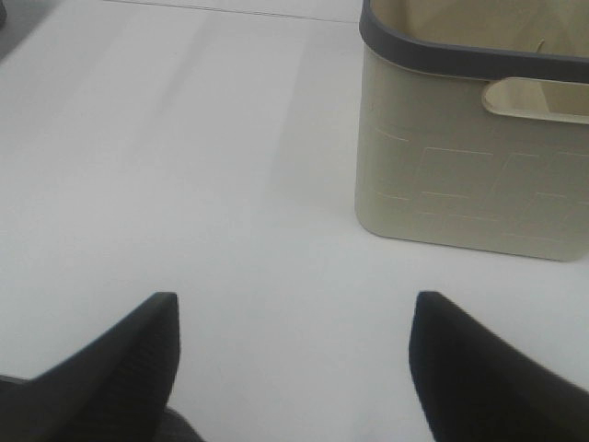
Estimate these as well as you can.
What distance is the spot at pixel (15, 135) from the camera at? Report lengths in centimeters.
~51.6 cm
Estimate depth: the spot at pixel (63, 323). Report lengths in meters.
~0.378 m
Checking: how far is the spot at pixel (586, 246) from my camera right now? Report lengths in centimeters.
~38.7 cm
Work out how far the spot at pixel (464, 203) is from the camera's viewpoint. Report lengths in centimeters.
~37.0 cm
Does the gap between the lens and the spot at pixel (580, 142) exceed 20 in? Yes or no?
no
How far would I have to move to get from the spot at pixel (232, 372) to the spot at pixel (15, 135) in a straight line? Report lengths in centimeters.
~37.0 cm
